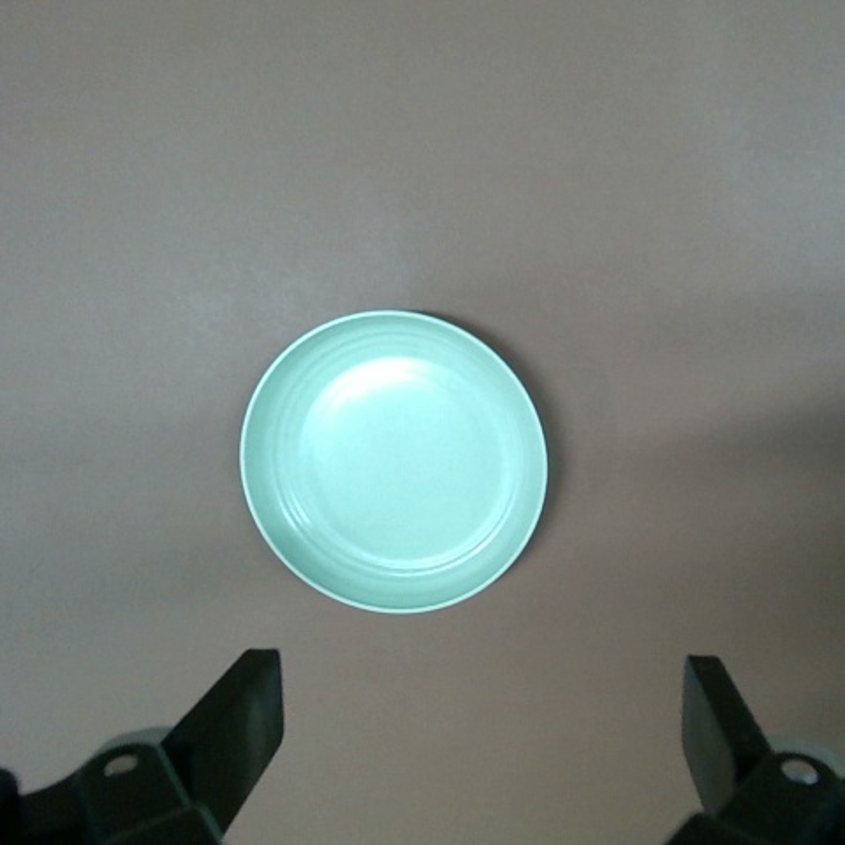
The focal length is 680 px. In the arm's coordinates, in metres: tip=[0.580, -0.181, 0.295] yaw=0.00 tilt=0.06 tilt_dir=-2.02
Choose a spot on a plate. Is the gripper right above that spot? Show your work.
Plate: at (393, 456)
Going straight down, the gripper lands at: (523, 461)
Error right in the image ≈ -0.087 m
Error up in the image ≈ 0.002 m
Image right, in the arm's axes = (cos(yaw), sin(yaw)) = (cos(0.00), sin(0.00)) = (1.000, 0.000)
Image up, in the arm's axes = (-sin(yaw), cos(yaw)) = (0.000, 1.000)
Move = error right × image right + error up × image up = -0.087 × (1.000, 0.000) + 0.002 × (0.000, 1.000) = (-0.087, 0.002) m
Goal = tip + move = (0.580, -0.181) + (-0.087, 0.002) = (0.493, -0.179) m
Distance to move = √((-0.087)² + 0.002²) = 0.087 m
Lined up (within 0.02 m)? 0.087 ≥ 0.02, so no
